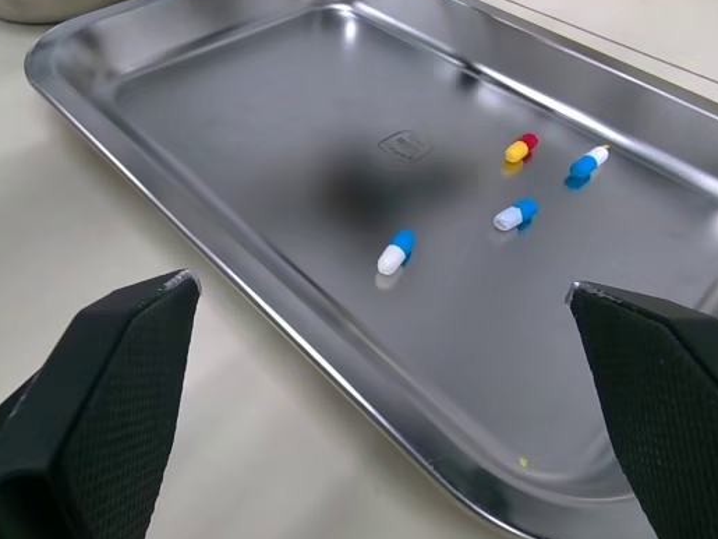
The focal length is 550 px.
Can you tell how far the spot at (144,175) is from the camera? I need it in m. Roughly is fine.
0.19 metres.

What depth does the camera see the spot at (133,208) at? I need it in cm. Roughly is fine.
21 centimetres.

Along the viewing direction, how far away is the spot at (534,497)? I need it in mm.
122 millimetres.

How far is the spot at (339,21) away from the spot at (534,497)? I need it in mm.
276 millimetres.

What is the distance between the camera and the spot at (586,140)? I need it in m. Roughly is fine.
0.25 metres.

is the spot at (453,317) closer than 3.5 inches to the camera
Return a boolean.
False

